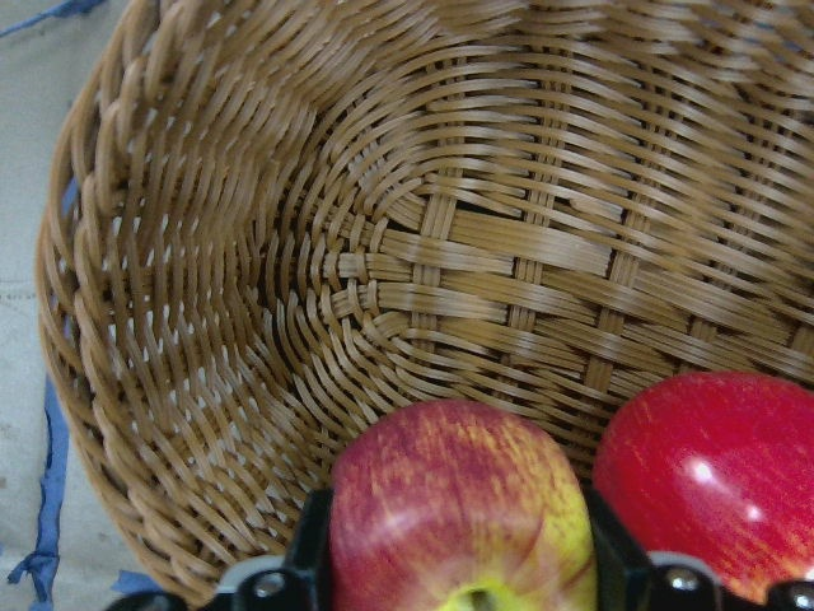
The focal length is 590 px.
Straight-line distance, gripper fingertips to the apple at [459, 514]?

3.4 cm

